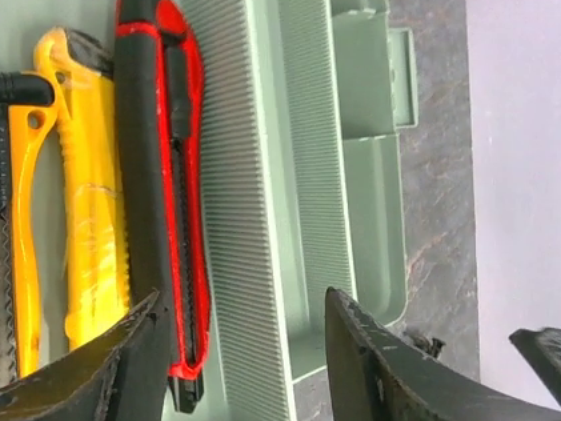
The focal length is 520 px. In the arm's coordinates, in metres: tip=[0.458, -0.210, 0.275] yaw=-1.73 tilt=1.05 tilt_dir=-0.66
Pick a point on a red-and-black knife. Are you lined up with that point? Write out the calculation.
Red-and-black knife: at (159, 81)
Where the gripper would land if it went straight down: (155, 291)
Gap right in the image ~ -0.004 m
Gap up in the image ~ 0.072 m
Image right, in the arm's axes = (cos(yaw), sin(yaw)) = (cos(-1.73), sin(-1.73)) = (-0.159, -0.987)
Image up, in the arm's axes = (-sin(yaw), cos(yaw)) = (0.987, -0.159)
Move = gap right * image right + gap up * image up = -0.004 * (-0.159, -0.987) + 0.072 * (0.987, -0.159) = (0.072, -0.007) m
New position = tip + move = (0.458, -0.210) + (0.072, -0.007) = (0.530, -0.217) m
Length of the move = sqrt(0.072**2 + (-0.007)**2) = 0.072 m
Lined up (within 0.02 m)? 0.072 >= 0.02, so no
